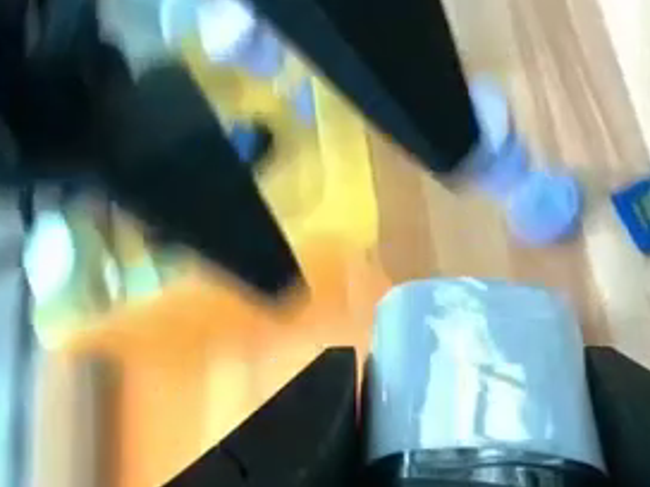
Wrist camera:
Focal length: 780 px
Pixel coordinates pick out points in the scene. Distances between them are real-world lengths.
- dist the spot at column 417, row 29 to the spot at column 230, row 230: 0.08 meters.
- the spot at column 641, row 196 camera depth: 0.38 meters.
- the spot at column 481, row 216 depth value: 0.44 meters.
- lens-to-spot at column 417, row 29 distance: 0.12 meters.
- depth of the spot at column 586, row 53: 0.44 meters.
- real distance the spot at column 641, row 196 to the spot at column 125, row 91: 0.27 meters.
